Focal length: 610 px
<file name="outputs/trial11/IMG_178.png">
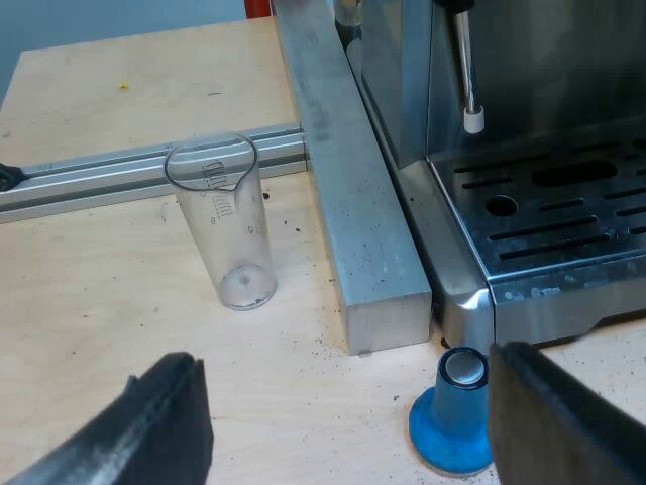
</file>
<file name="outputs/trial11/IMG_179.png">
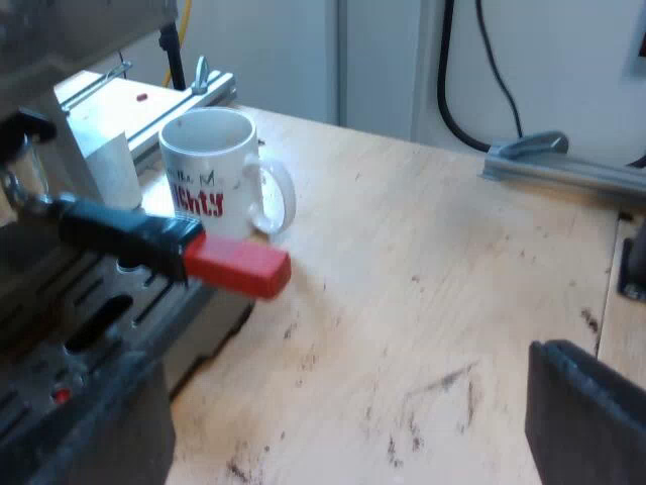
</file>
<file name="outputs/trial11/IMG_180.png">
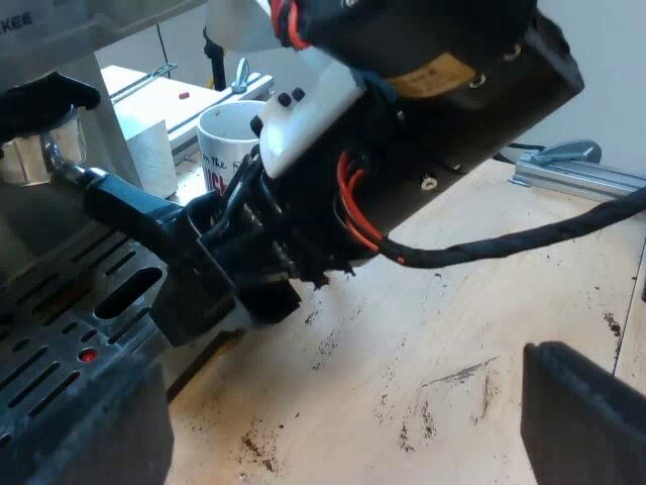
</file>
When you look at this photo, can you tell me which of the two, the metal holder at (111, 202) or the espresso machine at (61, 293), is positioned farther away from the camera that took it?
espresso machine

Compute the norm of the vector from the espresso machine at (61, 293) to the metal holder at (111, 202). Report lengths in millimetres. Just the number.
123

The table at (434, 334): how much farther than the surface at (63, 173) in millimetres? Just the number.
125

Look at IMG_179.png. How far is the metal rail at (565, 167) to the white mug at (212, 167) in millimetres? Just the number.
344

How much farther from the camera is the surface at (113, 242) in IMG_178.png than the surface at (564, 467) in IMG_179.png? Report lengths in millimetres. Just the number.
368

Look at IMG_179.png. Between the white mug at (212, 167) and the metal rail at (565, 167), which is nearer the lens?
white mug

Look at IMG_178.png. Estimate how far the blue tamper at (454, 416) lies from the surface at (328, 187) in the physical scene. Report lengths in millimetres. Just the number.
181

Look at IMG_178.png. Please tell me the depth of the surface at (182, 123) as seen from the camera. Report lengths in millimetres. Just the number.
574

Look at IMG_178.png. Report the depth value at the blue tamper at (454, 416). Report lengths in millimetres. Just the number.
308

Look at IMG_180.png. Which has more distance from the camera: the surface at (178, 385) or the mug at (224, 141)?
mug at (224, 141)

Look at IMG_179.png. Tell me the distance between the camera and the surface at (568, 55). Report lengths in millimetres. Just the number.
1249

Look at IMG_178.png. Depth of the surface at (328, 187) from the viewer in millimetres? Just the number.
419

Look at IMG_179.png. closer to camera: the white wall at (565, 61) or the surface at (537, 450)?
surface at (537, 450)

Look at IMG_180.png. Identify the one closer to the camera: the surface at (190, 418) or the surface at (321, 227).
surface at (321, 227)

